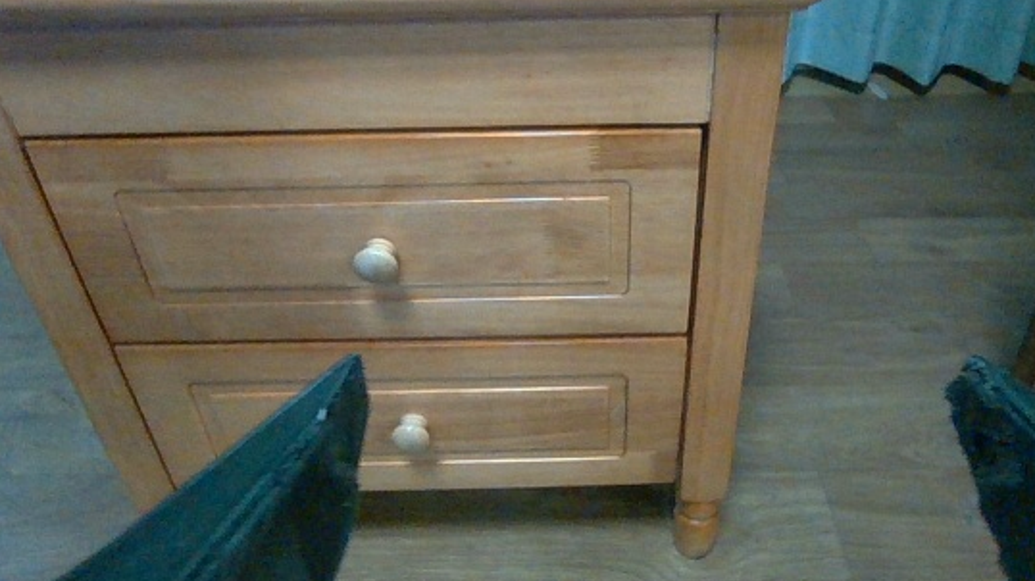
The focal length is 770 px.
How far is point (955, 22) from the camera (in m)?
1.445
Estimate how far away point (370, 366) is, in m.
0.519
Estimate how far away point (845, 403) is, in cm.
79.3
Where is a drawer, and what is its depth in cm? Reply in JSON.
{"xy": [555, 231], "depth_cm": 46.7}
